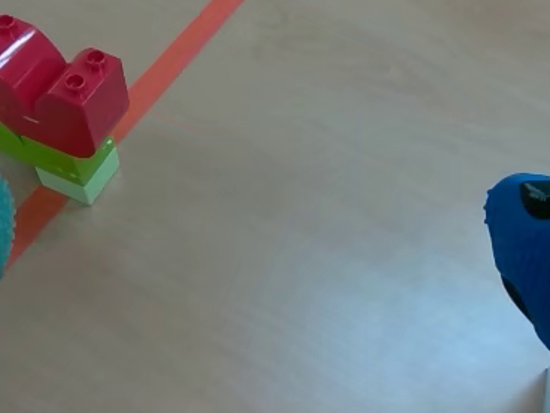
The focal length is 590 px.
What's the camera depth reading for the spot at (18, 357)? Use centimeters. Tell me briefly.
Maybe 30.0 centimeters.
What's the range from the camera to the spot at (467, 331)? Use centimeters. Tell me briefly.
About 32.8 centimeters from the camera.
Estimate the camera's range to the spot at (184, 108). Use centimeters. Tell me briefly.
It's about 38.3 centimeters away.
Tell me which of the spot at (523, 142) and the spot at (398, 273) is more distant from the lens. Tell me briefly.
Looks like the spot at (523, 142).
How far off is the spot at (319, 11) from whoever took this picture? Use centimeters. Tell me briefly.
Roughly 44.0 centimeters.
